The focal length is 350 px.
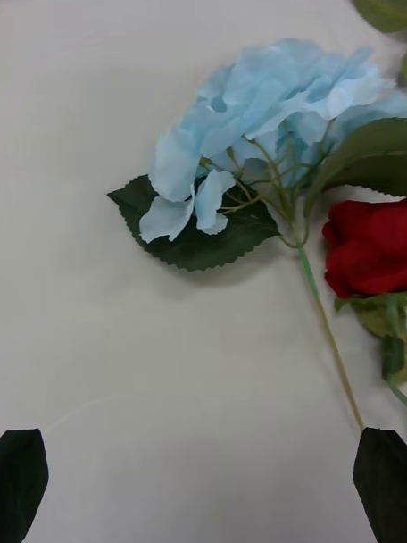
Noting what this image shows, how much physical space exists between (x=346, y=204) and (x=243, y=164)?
77 mm

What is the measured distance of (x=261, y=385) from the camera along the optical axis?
237 millimetres

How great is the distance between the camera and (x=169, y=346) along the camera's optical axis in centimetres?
22.9

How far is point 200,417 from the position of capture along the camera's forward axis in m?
0.226

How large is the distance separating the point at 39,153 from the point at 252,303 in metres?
0.177

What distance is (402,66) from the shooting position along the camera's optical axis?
0.289 metres

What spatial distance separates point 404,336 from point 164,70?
0.265m

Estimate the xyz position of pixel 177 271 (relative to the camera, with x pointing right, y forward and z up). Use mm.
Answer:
(-18, 238, 0)

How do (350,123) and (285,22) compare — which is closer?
(350,123)

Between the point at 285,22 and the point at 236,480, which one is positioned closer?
the point at 236,480

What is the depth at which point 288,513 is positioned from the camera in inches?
8.97

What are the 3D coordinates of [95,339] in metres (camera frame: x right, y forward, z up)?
(-0.068, 0.221, -0.043)

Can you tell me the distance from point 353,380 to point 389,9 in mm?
318

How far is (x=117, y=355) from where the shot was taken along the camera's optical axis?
0.222m

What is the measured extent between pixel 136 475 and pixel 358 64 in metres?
0.278

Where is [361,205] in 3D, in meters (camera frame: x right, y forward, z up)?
(0.103, 0.229, 0.043)

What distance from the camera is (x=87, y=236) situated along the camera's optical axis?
230 millimetres

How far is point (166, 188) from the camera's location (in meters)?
0.200

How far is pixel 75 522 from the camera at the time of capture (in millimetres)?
203

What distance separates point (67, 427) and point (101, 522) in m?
0.058
